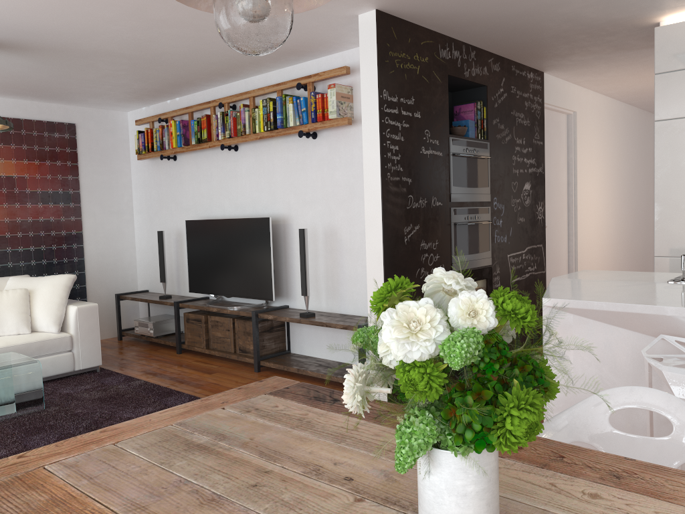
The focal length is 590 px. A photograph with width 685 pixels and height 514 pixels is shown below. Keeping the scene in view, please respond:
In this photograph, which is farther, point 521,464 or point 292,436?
point 292,436

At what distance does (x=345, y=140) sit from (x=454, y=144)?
2.74 feet

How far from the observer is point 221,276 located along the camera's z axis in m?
5.42

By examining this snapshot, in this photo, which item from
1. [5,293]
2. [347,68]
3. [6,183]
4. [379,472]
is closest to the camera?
[379,472]

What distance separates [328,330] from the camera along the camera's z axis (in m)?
4.83

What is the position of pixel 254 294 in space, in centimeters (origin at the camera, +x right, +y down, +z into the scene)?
(-76, 33, 512)

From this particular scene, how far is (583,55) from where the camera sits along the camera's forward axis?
4.87 metres

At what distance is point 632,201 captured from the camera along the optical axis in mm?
7518

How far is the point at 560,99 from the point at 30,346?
516cm

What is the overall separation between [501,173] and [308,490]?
13.4 feet

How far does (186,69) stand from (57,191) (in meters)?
2.21

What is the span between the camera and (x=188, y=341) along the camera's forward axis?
18.3ft

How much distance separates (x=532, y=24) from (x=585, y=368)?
2.53 meters

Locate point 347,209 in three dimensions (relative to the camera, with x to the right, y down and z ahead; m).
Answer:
(0.04, -0.37, 4.59)

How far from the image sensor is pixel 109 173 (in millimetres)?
6521

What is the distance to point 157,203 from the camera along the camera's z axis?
6394 mm

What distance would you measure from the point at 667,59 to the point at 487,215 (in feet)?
5.21

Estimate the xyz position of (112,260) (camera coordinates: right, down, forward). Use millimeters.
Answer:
(-2545, 33, 6571)

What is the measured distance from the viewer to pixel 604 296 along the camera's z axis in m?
2.55

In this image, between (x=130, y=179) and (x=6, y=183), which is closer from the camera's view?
(x=6, y=183)

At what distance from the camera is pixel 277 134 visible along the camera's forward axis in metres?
4.83

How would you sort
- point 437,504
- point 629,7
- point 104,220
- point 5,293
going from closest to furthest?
1. point 437,504
2. point 629,7
3. point 5,293
4. point 104,220

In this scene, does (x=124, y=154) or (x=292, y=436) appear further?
(x=124, y=154)
